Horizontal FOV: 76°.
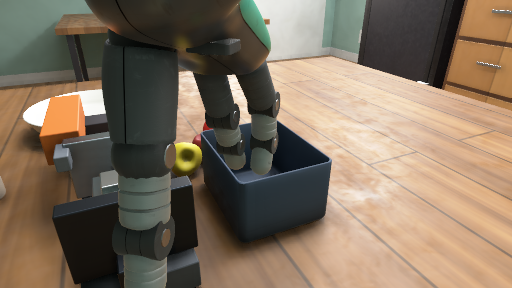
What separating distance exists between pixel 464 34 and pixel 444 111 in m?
1.921

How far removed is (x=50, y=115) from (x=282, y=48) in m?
4.771

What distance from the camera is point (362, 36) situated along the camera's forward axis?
3247mm

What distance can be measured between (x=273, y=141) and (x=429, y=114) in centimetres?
67.4

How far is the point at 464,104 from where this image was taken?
87.7 centimetres

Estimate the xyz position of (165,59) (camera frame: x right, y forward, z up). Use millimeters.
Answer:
(-41, 150, 39)

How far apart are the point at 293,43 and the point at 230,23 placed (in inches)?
201.93

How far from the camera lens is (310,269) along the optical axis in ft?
1.214

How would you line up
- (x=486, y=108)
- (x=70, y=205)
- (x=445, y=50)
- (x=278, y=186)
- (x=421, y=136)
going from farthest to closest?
1. (x=445, y=50)
2. (x=486, y=108)
3. (x=421, y=136)
4. (x=278, y=186)
5. (x=70, y=205)

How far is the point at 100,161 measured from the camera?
42.1 cm

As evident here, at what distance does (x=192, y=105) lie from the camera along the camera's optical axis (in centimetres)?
86.1

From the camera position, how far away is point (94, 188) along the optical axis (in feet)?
1.233

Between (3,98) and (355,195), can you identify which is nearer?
(355,195)

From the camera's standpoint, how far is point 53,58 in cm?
378.5

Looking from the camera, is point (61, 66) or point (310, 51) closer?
point (61, 66)

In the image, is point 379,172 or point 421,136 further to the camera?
point 421,136

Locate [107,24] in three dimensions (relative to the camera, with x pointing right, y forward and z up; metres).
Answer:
(-0.053, 0.118, 0.043)

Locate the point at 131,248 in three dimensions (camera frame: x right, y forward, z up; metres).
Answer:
(-0.061, 0.160, -0.051)

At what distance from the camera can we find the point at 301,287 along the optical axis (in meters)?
0.348

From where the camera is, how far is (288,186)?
39.4 centimetres

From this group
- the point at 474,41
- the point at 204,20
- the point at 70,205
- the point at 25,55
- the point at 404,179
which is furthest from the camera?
the point at 25,55

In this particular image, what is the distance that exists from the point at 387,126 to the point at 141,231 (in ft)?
2.245

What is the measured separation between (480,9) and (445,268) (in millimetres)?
2460
